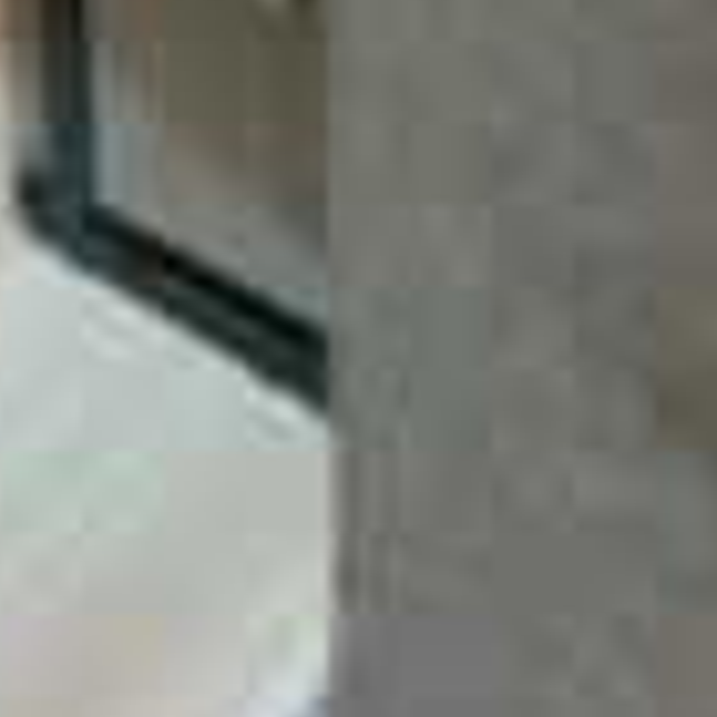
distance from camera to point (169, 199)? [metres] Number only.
0.415
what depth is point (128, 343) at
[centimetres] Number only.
53.1
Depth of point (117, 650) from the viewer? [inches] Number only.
22.8
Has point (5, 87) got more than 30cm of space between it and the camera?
yes
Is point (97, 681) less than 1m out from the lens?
yes
